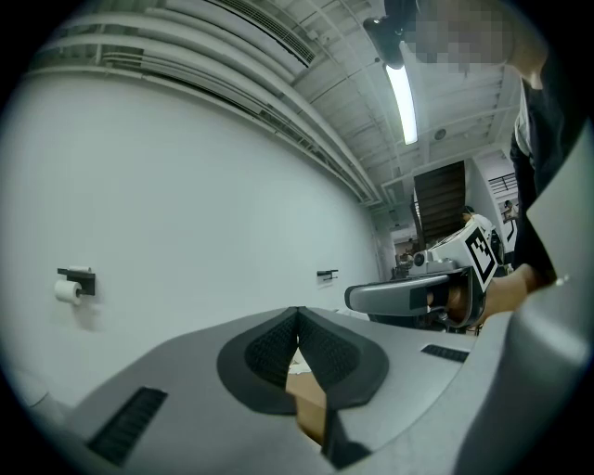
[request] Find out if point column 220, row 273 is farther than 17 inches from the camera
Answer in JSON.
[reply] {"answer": true}
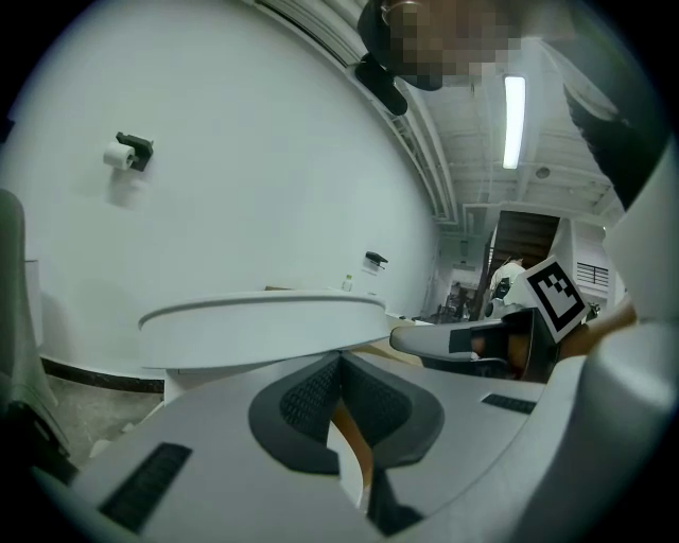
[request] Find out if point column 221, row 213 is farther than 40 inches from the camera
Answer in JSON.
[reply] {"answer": false}
